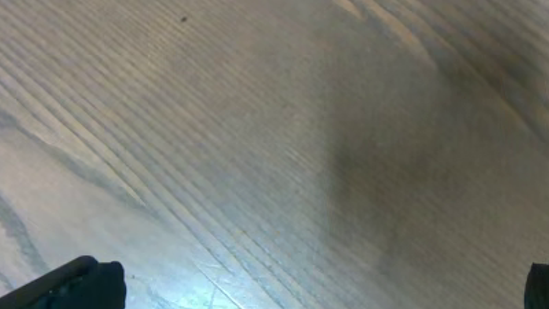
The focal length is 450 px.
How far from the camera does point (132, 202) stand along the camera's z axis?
11.34 inches

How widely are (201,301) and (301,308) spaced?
59 mm

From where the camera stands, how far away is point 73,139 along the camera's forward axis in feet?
0.98

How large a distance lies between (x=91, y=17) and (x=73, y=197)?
0.12 m

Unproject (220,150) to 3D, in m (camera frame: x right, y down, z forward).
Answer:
(-0.033, -0.003, 0.289)

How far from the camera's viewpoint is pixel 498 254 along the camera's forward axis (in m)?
0.26

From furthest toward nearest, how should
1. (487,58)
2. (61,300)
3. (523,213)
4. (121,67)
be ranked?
(121,67) → (487,58) → (523,213) → (61,300)

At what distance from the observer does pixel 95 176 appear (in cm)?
29.3

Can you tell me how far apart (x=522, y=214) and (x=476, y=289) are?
0.176 feet

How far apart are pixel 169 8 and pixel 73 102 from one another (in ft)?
0.29

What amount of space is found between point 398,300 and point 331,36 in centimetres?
17.3

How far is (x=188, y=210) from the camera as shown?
284 mm

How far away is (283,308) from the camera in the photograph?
10.52 inches

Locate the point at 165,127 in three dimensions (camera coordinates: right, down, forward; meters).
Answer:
(-0.069, -0.018, 0.295)

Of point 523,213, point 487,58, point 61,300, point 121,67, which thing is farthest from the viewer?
point 121,67

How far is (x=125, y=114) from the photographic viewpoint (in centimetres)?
29.9

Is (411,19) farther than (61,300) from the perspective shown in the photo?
Yes

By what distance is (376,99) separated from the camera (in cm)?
28.4

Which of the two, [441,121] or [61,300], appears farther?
[441,121]

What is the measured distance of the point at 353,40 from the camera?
0.29 meters

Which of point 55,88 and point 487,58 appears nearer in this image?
point 487,58

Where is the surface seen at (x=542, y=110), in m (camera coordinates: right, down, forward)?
(0.176, -0.028, 0.272)

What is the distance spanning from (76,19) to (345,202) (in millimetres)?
220
